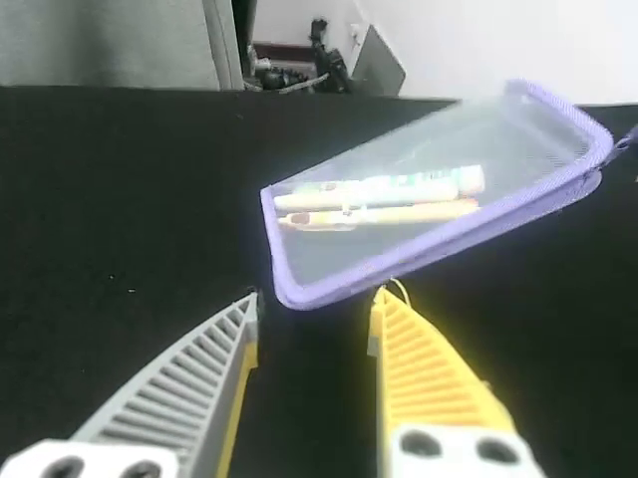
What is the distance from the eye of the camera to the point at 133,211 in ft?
1.154

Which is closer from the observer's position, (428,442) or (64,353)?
(428,442)

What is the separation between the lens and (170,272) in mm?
324

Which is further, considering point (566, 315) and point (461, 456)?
point (566, 315)

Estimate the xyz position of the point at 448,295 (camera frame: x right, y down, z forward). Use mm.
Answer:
(111, 50, 361)

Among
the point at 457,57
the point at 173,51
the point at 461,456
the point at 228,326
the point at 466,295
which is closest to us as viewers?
the point at 461,456

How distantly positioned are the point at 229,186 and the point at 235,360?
0.298 meters

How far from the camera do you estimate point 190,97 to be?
1.486 ft

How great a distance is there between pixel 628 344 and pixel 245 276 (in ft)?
1.023

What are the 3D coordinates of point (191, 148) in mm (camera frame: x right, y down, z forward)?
(-105, -75, 407)

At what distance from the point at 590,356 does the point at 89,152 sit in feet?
1.424

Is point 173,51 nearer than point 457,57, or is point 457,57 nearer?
point 173,51

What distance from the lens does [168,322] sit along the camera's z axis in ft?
0.985

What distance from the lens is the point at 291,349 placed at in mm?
305

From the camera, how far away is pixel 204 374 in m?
0.092

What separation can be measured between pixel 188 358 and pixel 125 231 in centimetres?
26.9

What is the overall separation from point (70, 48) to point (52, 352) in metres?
0.398

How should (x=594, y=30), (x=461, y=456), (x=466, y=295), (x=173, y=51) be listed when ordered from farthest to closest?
(x=594, y=30), (x=173, y=51), (x=466, y=295), (x=461, y=456)

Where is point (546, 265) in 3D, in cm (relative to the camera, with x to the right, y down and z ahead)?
(21.1, 2.9, 40.4)

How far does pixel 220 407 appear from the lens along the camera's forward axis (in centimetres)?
8.8

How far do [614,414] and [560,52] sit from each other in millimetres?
723

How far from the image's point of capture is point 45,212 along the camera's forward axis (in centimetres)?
33.6

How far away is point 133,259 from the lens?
1.066ft
